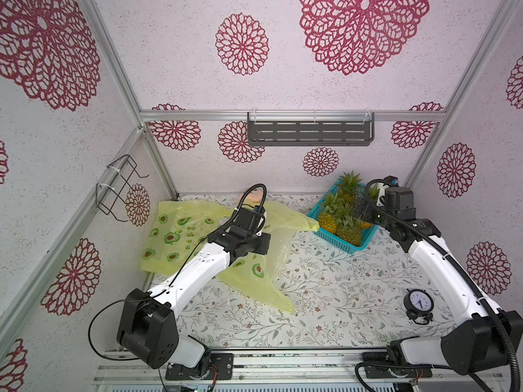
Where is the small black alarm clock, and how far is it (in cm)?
(417, 303), 85.8 cm
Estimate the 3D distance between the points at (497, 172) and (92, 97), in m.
1.258
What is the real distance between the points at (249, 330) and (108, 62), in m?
0.992
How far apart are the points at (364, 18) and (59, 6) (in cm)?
82.5
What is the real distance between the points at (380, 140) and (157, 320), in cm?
105.0
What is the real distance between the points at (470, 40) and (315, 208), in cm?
74.7
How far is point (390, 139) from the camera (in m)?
1.060
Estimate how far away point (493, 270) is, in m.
0.775
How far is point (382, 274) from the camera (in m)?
0.966
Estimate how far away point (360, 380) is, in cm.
70.4
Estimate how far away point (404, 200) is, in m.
0.589
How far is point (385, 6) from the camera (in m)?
0.710
